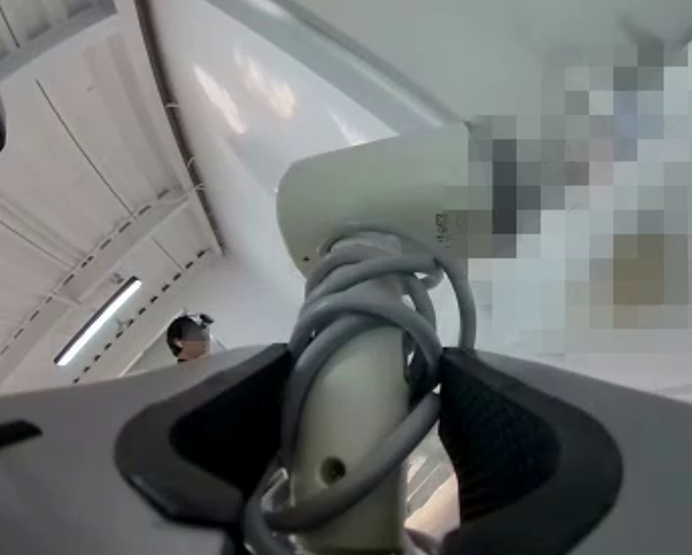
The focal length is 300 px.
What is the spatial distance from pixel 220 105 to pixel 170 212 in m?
1.752

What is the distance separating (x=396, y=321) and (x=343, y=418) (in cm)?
3.2

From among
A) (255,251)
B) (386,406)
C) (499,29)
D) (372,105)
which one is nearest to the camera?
(386,406)

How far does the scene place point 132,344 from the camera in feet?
13.861

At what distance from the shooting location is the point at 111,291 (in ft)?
10.219

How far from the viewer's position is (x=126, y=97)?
1.594 metres

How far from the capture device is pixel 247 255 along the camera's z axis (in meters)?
4.026

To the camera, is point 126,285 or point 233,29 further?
point 126,285

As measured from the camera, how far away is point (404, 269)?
0.101 metres

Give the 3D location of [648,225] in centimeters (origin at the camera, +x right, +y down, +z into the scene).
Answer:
(59.7, -6.9, 43.9)

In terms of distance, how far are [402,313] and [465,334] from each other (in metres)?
0.029

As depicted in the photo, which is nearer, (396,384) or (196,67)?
(396,384)

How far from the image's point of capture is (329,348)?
0.093 meters

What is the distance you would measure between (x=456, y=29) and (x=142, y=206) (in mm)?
3058

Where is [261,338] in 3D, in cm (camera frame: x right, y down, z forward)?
(-111.7, 82.1, 407.4)

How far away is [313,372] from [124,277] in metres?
4.076

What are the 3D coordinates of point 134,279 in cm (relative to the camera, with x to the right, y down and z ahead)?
(-213.5, 10.5, 280.8)

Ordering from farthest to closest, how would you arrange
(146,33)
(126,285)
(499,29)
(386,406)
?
(126,285)
(146,33)
(499,29)
(386,406)

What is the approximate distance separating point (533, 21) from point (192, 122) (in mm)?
2129

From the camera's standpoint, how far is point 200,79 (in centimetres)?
133.1

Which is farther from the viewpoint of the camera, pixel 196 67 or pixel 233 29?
pixel 196 67

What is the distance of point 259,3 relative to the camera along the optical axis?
2.854ft

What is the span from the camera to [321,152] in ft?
3.807
